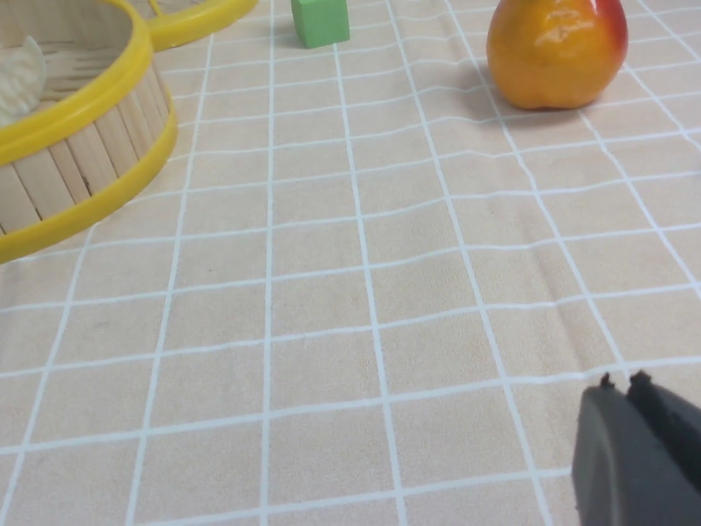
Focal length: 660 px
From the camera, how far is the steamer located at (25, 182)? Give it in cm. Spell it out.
thirty-four centimetres

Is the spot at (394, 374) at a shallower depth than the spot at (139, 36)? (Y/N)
Y

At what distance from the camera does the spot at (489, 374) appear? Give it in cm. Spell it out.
twenty-seven centimetres

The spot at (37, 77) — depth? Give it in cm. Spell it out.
forty-one centimetres

